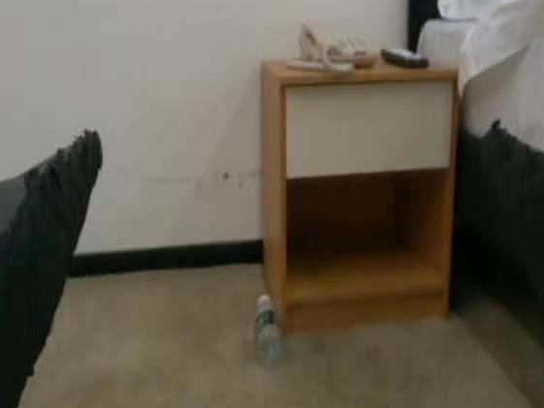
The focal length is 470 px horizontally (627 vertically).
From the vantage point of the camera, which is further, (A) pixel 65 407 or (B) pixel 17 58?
(B) pixel 17 58

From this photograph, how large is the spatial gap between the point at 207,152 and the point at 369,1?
1.820 feet

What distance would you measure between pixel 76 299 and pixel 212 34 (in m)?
0.637

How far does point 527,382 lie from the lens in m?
0.985

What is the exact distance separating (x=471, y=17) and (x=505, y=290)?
540 millimetres

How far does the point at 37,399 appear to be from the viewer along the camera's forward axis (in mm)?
941

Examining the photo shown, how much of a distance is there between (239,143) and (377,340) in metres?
0.539

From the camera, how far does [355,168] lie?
1048 millimetres

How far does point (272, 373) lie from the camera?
100.8 centimetres

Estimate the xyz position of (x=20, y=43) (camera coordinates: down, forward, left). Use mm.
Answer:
(-311, 1164, 647)

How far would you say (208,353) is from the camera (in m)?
1.059

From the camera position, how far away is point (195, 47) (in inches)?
48.85

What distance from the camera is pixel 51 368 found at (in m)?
1.014

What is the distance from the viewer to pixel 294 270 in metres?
1.202

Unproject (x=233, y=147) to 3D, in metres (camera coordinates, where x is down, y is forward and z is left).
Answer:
(-0.121, 1.322, 0.110)

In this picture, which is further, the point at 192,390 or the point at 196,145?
the point at 196,145

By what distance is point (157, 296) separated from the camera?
124.7 centimetres

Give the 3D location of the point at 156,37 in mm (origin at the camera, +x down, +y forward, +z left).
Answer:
(-333, 1217, 309)

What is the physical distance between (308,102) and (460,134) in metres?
0.370

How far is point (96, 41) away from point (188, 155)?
33.4 cm

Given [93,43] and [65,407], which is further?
[93,43]
